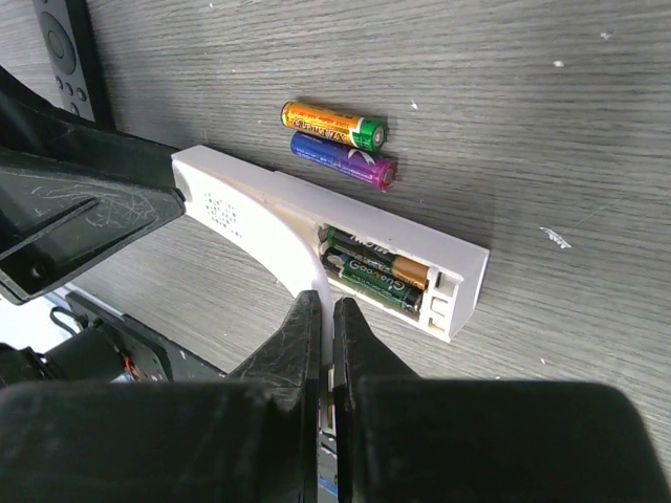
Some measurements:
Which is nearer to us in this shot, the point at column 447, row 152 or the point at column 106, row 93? the point at column 447, row 152
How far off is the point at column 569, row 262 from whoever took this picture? about 140 mm
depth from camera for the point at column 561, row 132 about 124 mm
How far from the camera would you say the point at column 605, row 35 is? about 108 mm
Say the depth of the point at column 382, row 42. about 145 mm
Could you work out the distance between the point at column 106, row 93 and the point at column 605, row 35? about 261 mm
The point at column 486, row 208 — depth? about 149 mm
